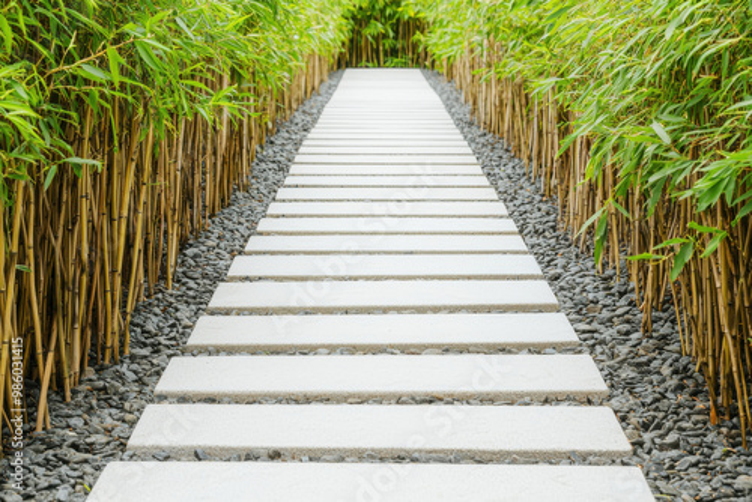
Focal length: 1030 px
[request] How far does the camera sit from the white stepping stone at (376,432) in m? Digits only.
[reply] 2.49
[request] Is the spot at pixel (387,310) set back farther from the camera than the spot at pixel (71,361)? Reply YES or NO.
[reply] YES
[request] Please report the distance between the lens and the spot at pixel (694,120). Answer in m. Digits only.
[reply] 2.55
[request] distance camera the spot at pixel (545,373)
Answer in m. Digits only.
[reply] 2.75
